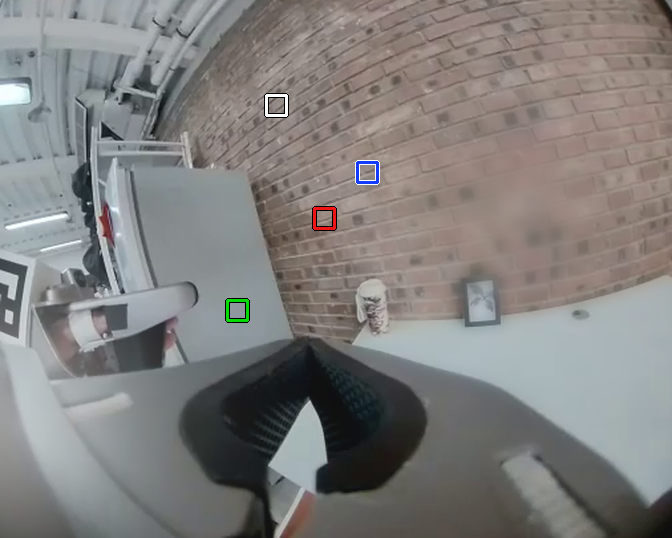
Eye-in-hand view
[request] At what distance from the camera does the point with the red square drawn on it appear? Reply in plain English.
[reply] Depth: 74.0 centimetres.
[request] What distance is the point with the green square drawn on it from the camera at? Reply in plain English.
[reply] Maybe 68.9 centimetres.
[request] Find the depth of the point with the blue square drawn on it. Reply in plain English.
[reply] It's about 61.2 centimetres away.
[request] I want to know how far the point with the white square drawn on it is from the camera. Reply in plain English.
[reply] It's about 65.1 centimetres away.
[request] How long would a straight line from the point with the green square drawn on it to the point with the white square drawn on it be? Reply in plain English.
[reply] approx 85.5 centimetres
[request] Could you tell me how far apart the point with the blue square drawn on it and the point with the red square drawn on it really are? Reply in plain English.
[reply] Estimated: 23.3 centimetres.
